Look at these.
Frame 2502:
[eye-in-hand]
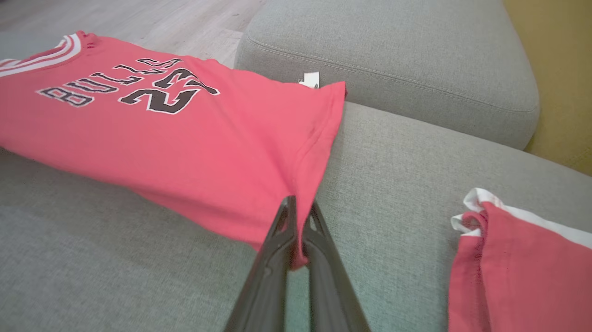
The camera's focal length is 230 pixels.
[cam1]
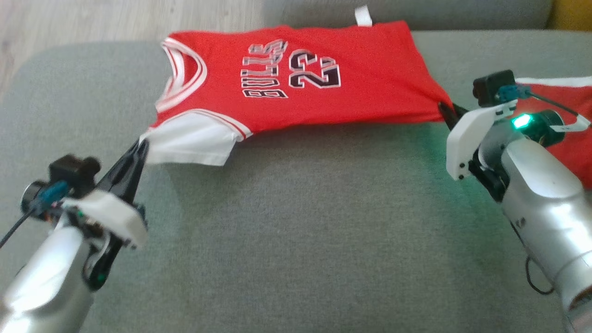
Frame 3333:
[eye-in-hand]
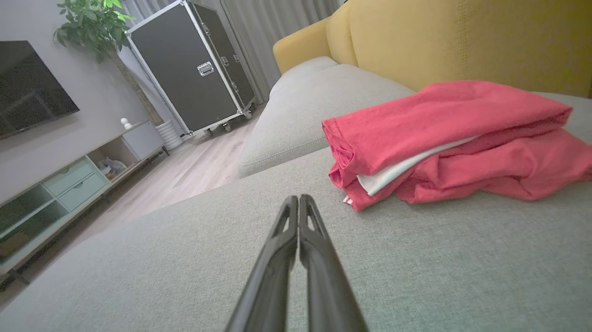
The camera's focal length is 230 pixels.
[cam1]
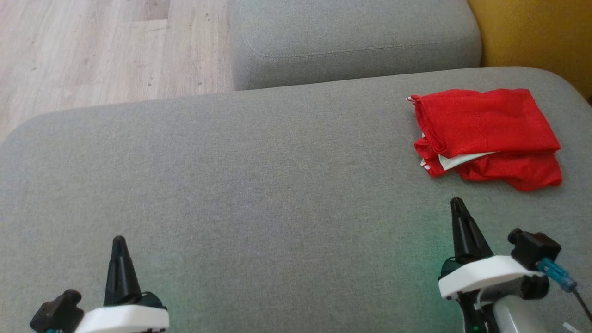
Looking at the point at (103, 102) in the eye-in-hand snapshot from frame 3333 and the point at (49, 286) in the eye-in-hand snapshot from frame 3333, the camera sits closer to the point at (49, 286) in the eye-in-hand snapshot from frame 3333.
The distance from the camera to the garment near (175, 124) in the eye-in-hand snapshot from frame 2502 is 19.3 cm.
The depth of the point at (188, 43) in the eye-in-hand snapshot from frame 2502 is 95.8 cm.
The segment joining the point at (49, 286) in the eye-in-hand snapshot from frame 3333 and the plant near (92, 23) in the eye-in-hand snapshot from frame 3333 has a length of 326.2 cm.
